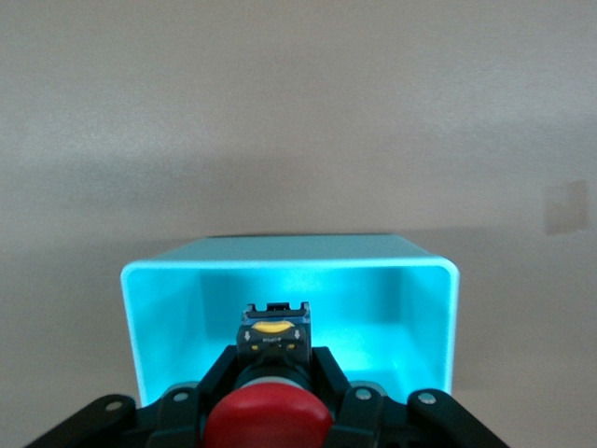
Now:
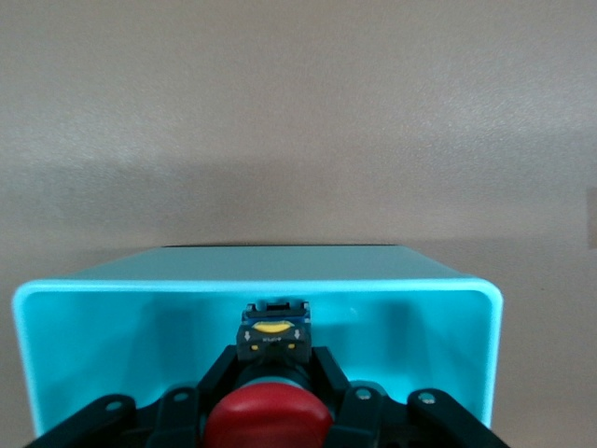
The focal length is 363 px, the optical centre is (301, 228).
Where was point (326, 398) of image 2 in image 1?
on the gripper
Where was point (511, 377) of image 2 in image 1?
[486, 339]
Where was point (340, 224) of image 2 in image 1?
[346, 218]
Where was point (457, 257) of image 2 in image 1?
[440, 242]
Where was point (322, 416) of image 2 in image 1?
on the gripper
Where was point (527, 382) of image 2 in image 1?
[499, 342]
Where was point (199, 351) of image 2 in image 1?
[236, 319]
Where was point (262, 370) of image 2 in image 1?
on the gripper
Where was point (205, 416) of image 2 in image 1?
on the gripper
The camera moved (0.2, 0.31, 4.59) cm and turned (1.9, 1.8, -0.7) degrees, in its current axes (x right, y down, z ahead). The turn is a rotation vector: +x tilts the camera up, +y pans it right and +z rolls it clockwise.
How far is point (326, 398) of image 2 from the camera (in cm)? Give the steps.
Match in image 1: it moves with the camera, so can't triangulate
Estimated depth ≈ 11.7 cm
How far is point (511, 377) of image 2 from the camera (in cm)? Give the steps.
Match in image 1: (486, 339)
Lens distortion: small
Corrected for the turn = (486, 339) rotated by (-1.9, -1.8, 0.7) degrees = (472, 353)
Parallax in x = 472 - 511 = -39 px
Pixels from centre = 472 - 301 = 171 px
Depth = (focal length · move right - pixels from centre · move ahead) / parallax = (363 · 0.2 - 171 · 4.59) / (-39) = (72.6 - 784.89) / (-39) = -712.29 / (-39) = 18.3 cm
